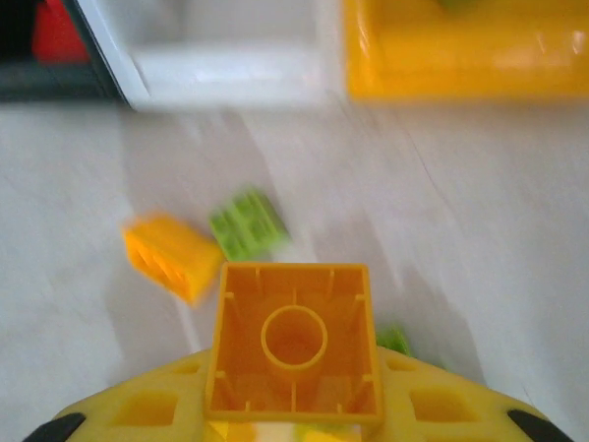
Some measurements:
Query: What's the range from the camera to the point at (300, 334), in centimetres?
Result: 8.3 centimetres
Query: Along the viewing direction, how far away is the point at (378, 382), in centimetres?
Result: 6.7 centimetres
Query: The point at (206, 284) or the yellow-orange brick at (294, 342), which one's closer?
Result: the yellow-orange brick at (294, 342)
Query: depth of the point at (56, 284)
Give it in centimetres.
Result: 25.7 centimetres
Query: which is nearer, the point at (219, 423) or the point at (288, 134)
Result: the point at (219, 423)
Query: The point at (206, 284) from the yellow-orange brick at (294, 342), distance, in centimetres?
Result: 13.2 centimetres
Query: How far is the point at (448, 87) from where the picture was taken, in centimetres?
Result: 16.4 centimetres
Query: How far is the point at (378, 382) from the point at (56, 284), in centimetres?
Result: 26.0 centimetres
